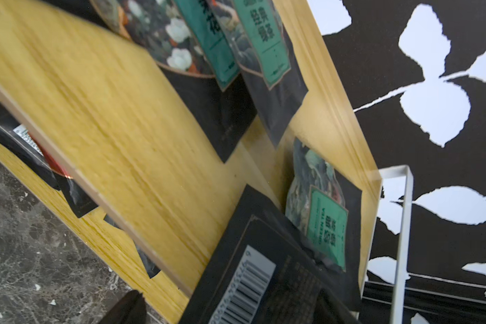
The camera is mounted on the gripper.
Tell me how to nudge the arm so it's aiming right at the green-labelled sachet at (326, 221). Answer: Slide 2.3 inches right and 0.0 inches up.
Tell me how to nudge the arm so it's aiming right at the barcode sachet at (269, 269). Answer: Slide 0.7 inches right and 0.4 inches up.
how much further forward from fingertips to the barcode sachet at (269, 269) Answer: Roughly 0.2 inches ahead of the tips.
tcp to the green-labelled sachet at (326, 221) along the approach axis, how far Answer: The green-labelled sachet at (326, 221): 1.8 inches.
